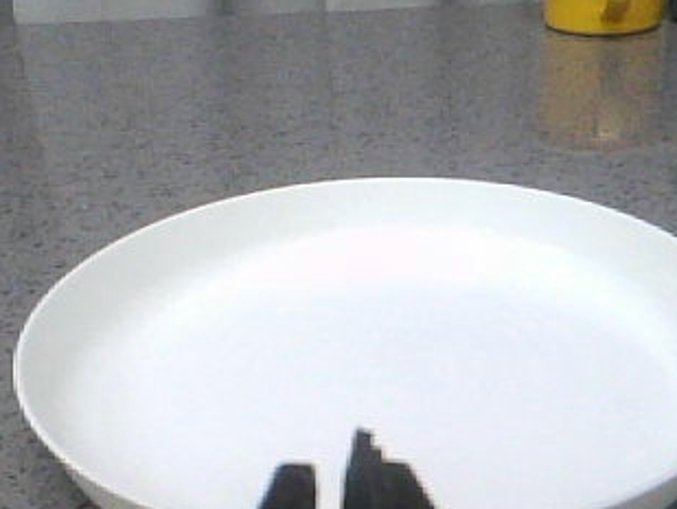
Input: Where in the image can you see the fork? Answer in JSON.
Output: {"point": null}
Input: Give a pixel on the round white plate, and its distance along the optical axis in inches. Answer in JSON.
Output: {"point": [391, 354], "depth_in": 11.5}
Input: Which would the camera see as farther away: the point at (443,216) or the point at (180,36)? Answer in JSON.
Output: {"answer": "point at (180,36)"}
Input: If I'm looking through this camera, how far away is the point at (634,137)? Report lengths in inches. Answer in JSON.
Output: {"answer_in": 17.7}
